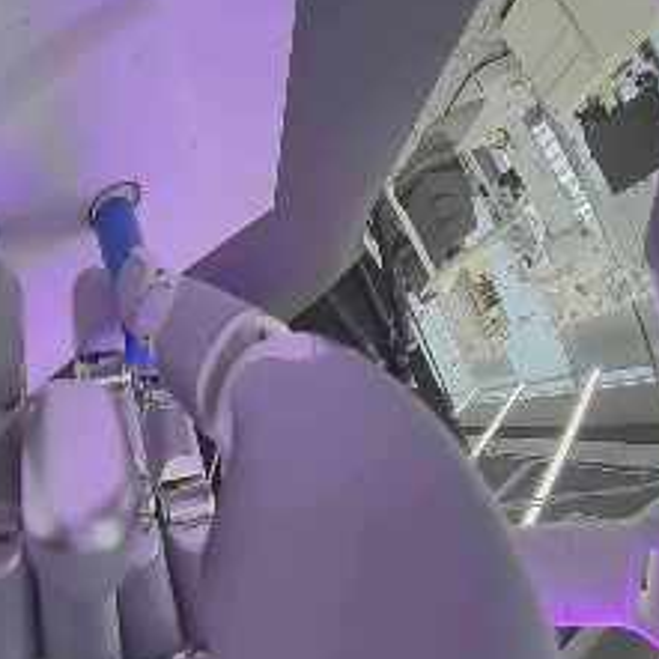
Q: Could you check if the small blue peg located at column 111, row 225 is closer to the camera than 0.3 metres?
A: Yes.
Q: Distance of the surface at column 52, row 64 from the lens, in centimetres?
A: 7.7 centimetres.
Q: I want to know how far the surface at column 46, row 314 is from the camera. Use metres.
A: 0.151 metres.
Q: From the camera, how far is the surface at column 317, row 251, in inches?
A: 16.9 inches.
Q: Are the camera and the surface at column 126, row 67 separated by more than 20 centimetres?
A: No.
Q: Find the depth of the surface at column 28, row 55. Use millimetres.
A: 70 millimetres.
